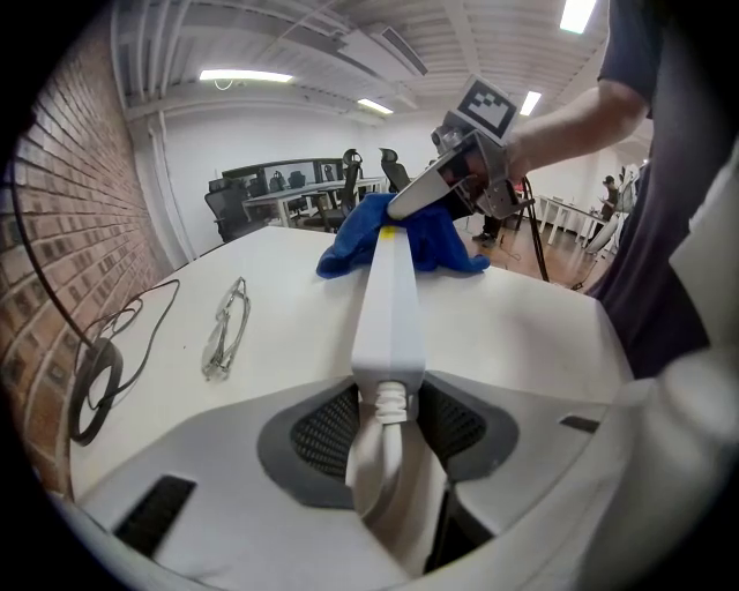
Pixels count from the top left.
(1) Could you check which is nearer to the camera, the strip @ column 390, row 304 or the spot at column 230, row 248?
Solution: the strip @ column 390, row 304
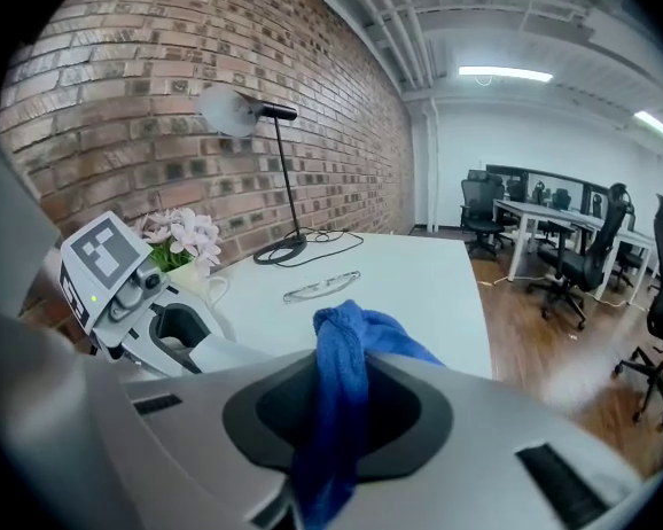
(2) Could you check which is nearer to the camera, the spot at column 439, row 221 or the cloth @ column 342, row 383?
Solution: the cloth @ column 342, row 383
